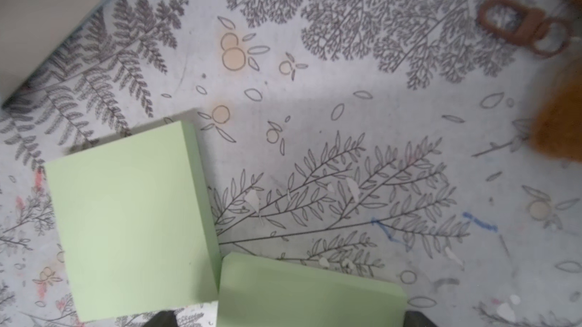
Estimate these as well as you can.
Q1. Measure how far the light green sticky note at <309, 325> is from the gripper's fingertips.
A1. I estimate 8 mm.

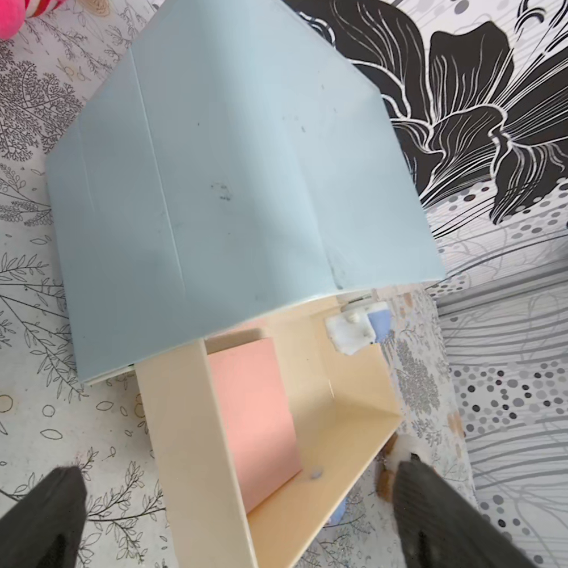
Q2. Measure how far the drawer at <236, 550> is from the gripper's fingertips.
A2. I estimate 72 mm.

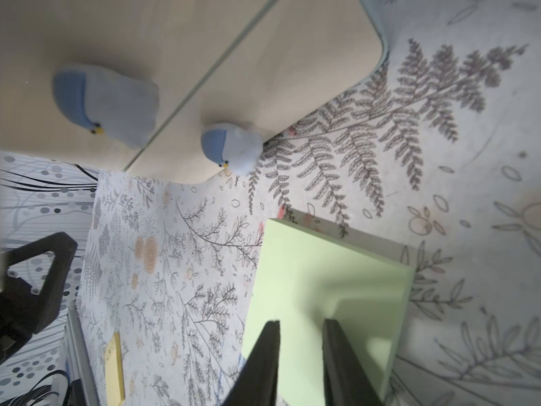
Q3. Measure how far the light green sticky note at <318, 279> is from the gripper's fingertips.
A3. I estimate 23 mm.

